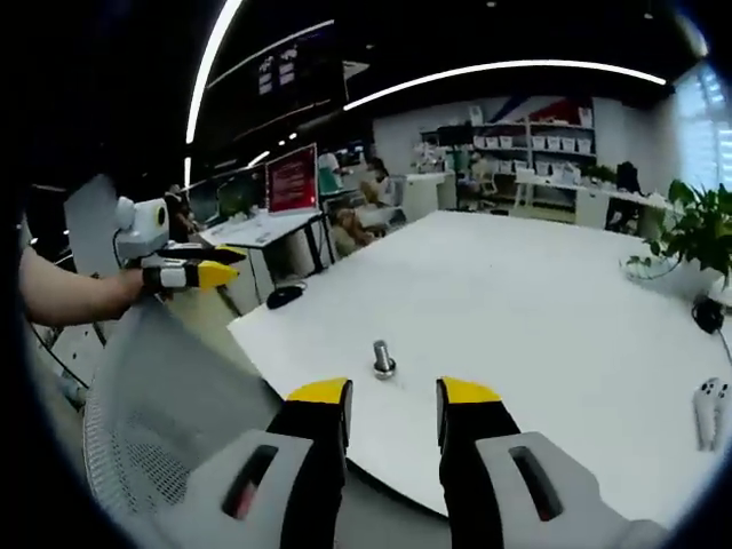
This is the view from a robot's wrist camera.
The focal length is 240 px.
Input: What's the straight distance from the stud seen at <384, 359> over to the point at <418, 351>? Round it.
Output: approximately 0.08 metres
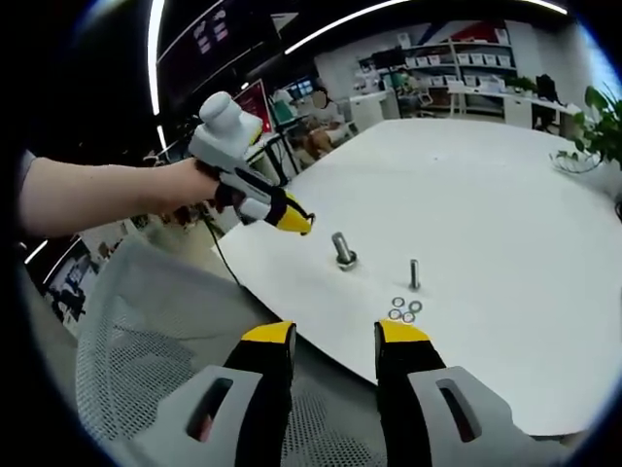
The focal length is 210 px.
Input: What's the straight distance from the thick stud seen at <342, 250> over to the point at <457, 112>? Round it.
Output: approximately 4.95 metres
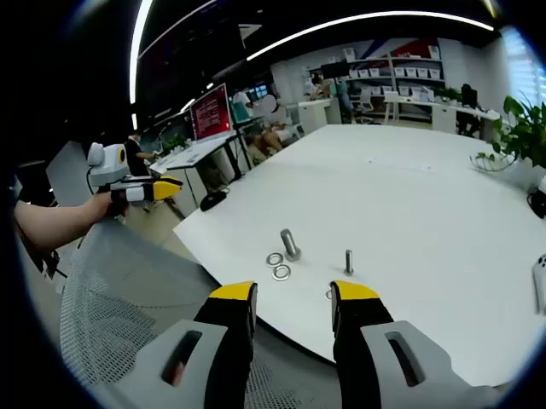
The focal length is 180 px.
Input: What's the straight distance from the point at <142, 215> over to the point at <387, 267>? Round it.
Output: approximately 4.32 metres
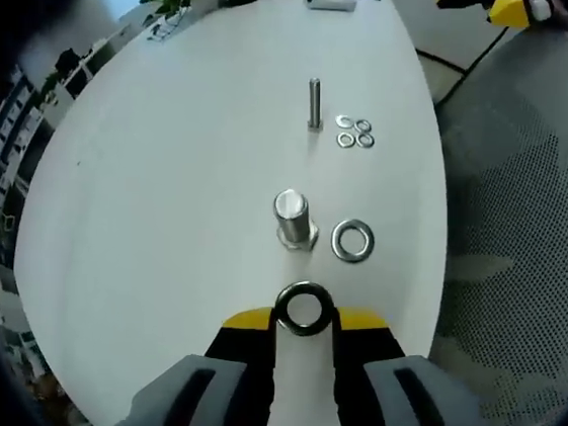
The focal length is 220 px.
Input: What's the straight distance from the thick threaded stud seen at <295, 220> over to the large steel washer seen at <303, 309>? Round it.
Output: approximately 0.08 metres
